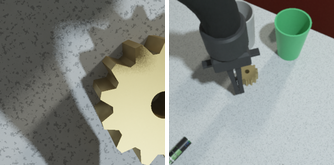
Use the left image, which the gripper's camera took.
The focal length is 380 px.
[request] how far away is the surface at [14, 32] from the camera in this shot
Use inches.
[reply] 5.8
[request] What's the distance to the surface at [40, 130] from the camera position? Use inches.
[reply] 6.1
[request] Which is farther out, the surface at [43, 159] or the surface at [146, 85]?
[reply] surface at [43, 159]
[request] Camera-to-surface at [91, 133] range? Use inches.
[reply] 6.2
